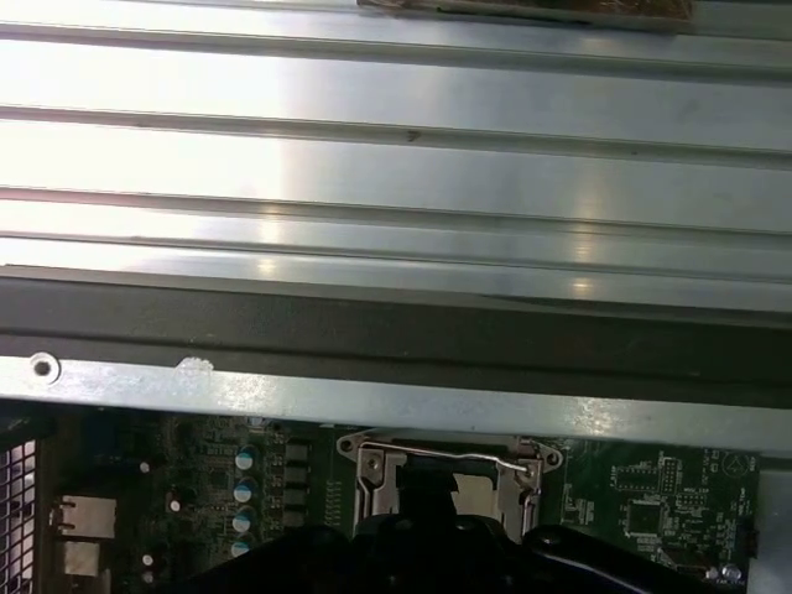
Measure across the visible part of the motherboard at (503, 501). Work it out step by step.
True span ≈ 28.7 cm
Edge pixels: (114, 501), (755, 501)
Span in pixels = 755 - 114 = 641 px
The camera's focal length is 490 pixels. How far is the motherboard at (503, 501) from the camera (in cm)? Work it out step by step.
Distance from the camera = focal length · true span / span in pixels = 490 · 28.7 / 641 = 21.9 cm
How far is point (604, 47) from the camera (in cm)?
24.2
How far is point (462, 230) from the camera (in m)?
0.25
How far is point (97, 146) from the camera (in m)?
0.24
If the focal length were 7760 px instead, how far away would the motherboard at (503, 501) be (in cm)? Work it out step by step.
Distance from the camera = focal length · true span / span in pixels = 7760 · 28.7 / 641 = 347.4 cm
